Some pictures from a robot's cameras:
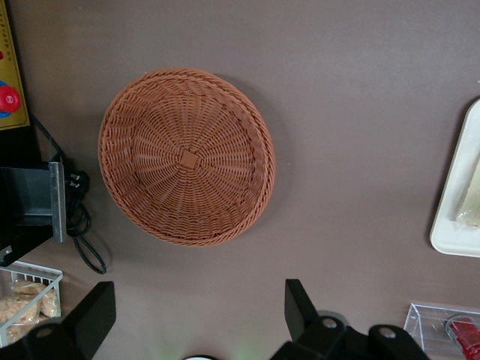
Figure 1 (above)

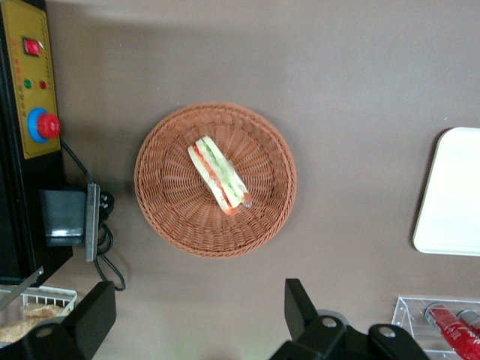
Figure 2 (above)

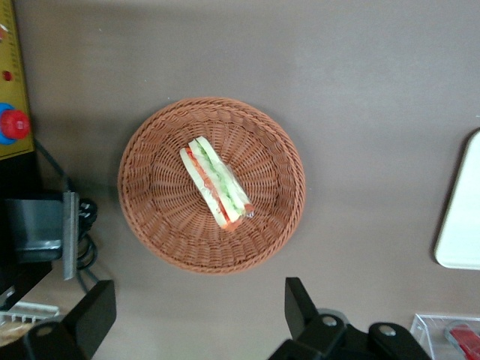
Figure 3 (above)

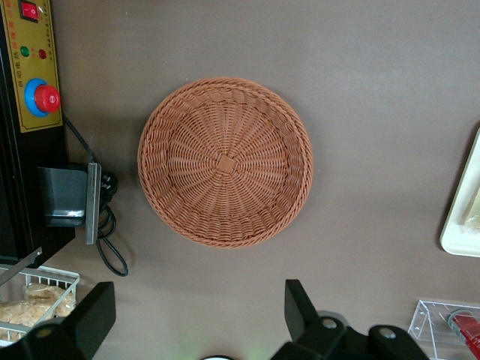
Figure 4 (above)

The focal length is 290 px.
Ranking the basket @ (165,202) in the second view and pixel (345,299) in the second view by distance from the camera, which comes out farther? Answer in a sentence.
Of the basket @ (165,202) in the second view and pixel (345,299) in the second view, the camera is farther from pixel (345,299) in the second view.

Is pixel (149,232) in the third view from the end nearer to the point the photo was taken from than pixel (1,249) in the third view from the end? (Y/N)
N.

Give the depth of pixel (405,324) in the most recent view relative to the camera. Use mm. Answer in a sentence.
The distance between the lens and pixel (405,324) in the most recent view is 629 mm.

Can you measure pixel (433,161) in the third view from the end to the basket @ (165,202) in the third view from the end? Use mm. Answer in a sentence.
Between pixel (433,161) in the third view from the end and the basket @ (165,202) in the third view from the end, the distance is 534 mm.

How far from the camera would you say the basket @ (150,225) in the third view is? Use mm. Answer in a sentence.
Seen from the camera, the basket @ (150,225) in the third view lies at a depth of 497 mm.

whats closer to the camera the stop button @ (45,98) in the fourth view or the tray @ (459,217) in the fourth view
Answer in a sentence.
Looking at the stop button @ (45,98) in the fourth view and the tray @ (459,217) in the fourth view, the camera sits closer to the stop button.

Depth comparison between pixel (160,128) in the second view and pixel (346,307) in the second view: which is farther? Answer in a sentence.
Of pixel (160,128) in the second view and pixel (346,307) in the second view, the more remote from the camera is pixel (346,307) in the second view.

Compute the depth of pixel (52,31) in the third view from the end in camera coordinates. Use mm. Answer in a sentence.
The camera sees pixel (52,31) in the third view from the end at a depth of 508 mm.

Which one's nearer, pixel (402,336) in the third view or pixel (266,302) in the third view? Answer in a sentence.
Of pixel (402,336) in the third view and pixel (266,302) in the third view, the one in front from the camera's view is pixel (402,336) in the third view.

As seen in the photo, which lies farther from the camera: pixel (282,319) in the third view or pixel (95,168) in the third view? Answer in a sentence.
Of pixel (282,319) in the third view and pixel (95,168) in the third view, the camera is farther from pixel (282,319) in the third view.

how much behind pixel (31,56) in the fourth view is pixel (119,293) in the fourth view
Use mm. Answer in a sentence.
Seen from the camera, pixel (119,293) in the fourth view lies further off than pixel (31,56) in the fourth view by about 217 mm.

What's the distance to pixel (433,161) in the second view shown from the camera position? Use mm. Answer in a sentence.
The distance from the camera to pixel (433,161) in the second view shown comes out to 567 mm.

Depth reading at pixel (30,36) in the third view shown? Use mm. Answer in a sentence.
Judging by eye, pixel (30,36) in the third view shown is 442 mm from the camera.

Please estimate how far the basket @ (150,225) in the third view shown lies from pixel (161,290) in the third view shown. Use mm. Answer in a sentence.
Measured point to point, the basket @ (150,225) in the third view shown and pixel (161,290) in the third view shown are 166 mm apart.

